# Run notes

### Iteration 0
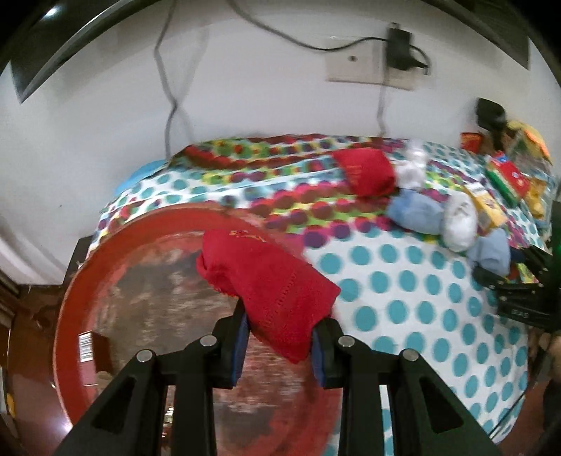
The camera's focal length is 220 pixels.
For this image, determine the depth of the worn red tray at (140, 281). 220 millimetres

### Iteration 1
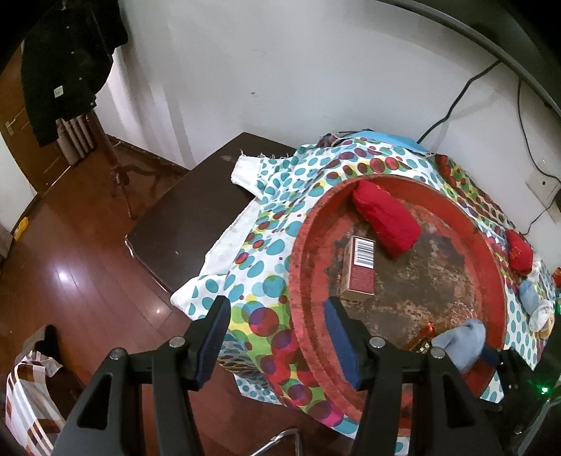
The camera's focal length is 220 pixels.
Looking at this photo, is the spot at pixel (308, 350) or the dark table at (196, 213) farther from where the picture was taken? The dark table at (196, 213)
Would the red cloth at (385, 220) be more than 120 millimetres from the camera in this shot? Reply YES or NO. YES
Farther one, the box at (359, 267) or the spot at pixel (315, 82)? The spot at pixel (315, 82)
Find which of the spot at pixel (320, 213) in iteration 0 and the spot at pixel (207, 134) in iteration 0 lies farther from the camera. The spot at pixel (207, 134) in iteration 0
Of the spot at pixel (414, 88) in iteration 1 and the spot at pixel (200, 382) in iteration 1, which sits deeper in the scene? The spot at pixel (414, 88) in iteration 1
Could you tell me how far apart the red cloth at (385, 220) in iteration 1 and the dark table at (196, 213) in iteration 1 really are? 384 millimetres
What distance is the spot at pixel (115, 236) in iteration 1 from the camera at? 964 millimetres
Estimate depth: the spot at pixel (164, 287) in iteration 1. 366 millimetres
